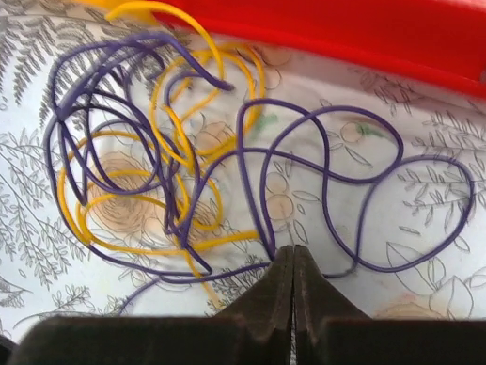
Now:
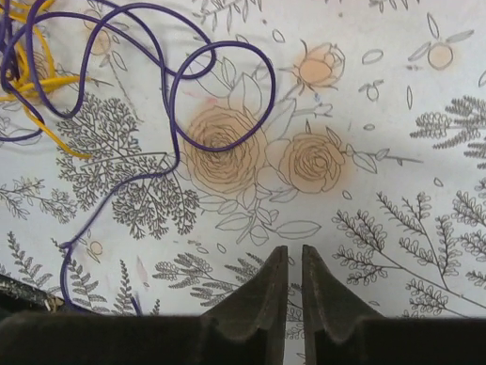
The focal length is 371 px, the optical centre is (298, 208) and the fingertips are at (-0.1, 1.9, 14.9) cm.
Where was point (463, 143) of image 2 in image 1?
out of view
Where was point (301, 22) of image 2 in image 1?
out of view
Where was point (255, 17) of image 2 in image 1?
[482, 221]
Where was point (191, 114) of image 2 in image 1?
[380, 305]
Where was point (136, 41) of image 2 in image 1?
[326, 218]
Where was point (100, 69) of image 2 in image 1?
[275, 234]
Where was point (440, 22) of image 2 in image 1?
out of view
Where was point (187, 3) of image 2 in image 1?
[398, 190]
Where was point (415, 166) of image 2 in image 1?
out of view
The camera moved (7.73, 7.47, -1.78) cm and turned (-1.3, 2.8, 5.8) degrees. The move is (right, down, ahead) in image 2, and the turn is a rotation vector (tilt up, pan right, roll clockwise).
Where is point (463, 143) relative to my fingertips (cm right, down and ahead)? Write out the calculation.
Match in image 1: out of view, so can't triangulate
Depth by eye ≈ 14.5 cm
Right of the camera = (x − centre x) × depth ÷ focal length = (463 − 298) × 14.5 ÷ 371 = 6.4 cm
Down from the camera = (y − centre y) × depth ÷ focal length = (143 − 208) × 14.5 ÷ 371 = -2.5 cm
From the fingertips = (right, down, depth) − fingertips = (6.4, -2.5, 14.5) − (-0.1, 1.9, 14.9) = (6.5, -4.4, -0.4) cm
Is that point where the fingertips would close? no
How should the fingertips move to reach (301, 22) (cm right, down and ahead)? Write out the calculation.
Match in image 1: out of view, so can't triangulate
Depth by eye ≈ 14.9 cm
Right of the camera = (x − centre x) × depth ÷ focal length = (301 − 298) × 14.9 ÷ 371 = 0.1 cm
Down from the camera = (y − centre y) × depth ÷ focal length = (22 − 208) × 14.9 ÷ 371 = -7.5 cm
From the fingertips = (right, down, depth) − fingertips = (0.1, -7.5, 14.9) − (-0.1, 1.9, 14.9) = (0.2, -9.4, 0.0) cm
Is that point where the fingertips would close? no
